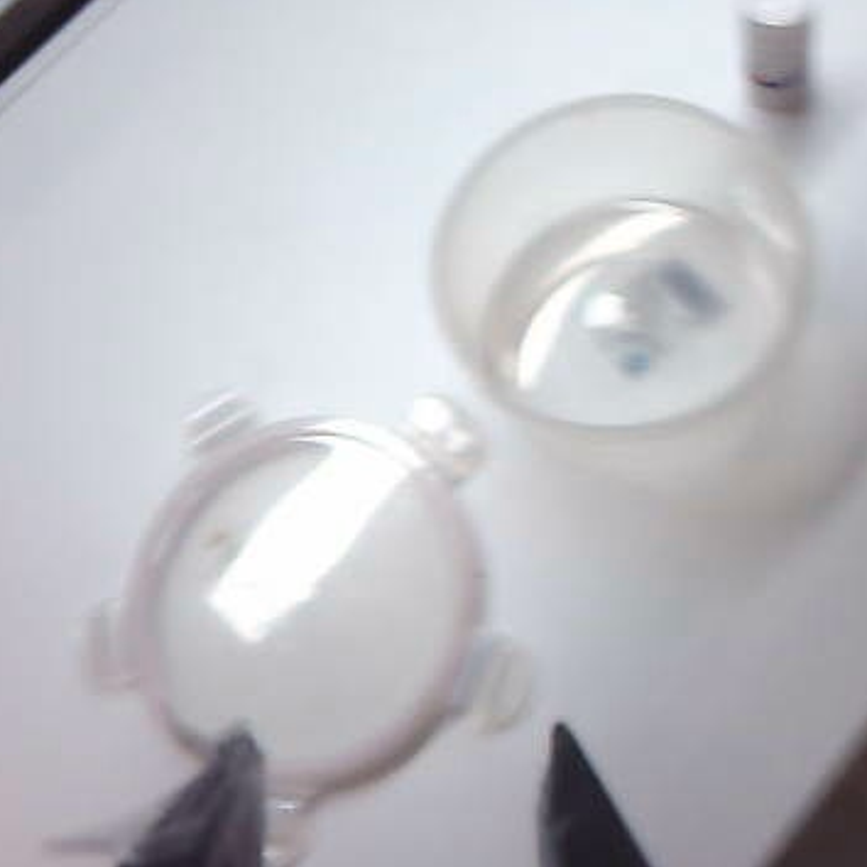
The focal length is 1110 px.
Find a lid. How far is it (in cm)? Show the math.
Location: (304, 598)
Edge pixels: (294, 422), (309, 792)
Apparent size = √((309 − 294)² + (792 − 422)²) = 370 px
Actual size ≈ 16.0 cm
Depth = focal length × actual size ÷ apparent size = 1110 × 16.0 ÷ 370 = 48.0 cm
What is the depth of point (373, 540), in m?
0.494
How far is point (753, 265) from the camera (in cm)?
51.6
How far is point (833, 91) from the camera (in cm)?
54.5
